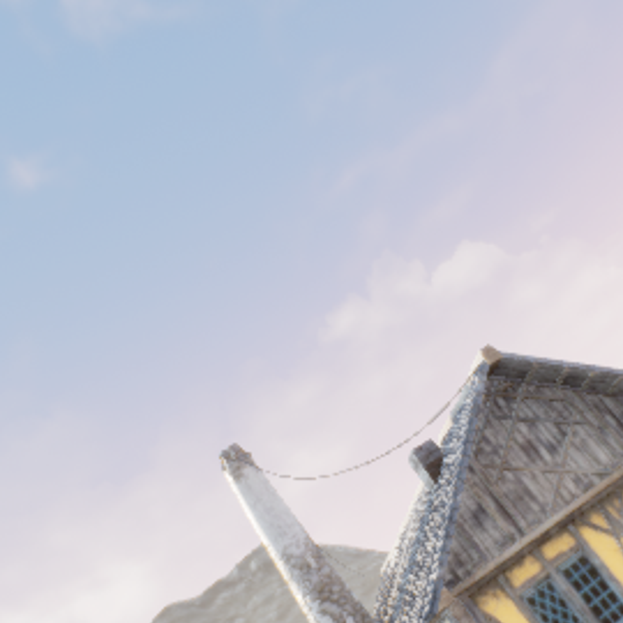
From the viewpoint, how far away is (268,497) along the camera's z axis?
665 inches

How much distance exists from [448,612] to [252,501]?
22.6 feet

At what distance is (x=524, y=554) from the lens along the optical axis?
37.1 feet

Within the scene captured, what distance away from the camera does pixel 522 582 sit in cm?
1108

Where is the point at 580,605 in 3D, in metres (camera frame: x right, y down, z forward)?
(4.32, 4.73, 10.85)

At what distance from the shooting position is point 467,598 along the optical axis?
1087 centimetres

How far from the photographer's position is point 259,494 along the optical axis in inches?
665

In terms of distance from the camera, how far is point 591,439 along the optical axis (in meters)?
12.4

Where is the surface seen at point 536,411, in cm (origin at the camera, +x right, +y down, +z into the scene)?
(406, 185, 1264)

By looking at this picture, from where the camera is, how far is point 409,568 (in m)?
14.3

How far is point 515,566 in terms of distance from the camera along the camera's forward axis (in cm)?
1123

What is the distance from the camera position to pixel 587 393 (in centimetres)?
1290

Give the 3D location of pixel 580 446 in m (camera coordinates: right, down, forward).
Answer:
(4.75, 2.42, 12.26)
